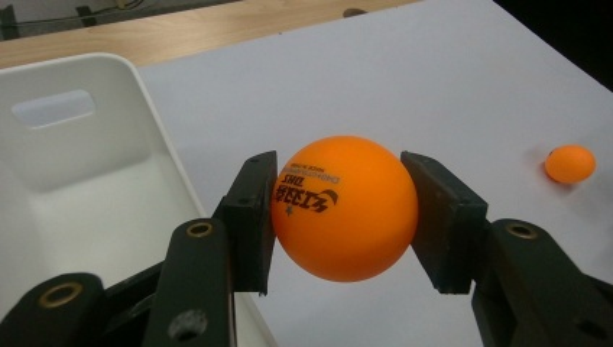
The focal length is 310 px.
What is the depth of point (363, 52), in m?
0.388
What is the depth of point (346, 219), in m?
0.077
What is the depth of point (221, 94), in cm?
31.2
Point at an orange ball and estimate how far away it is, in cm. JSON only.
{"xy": [571, 161], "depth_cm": 31.2}
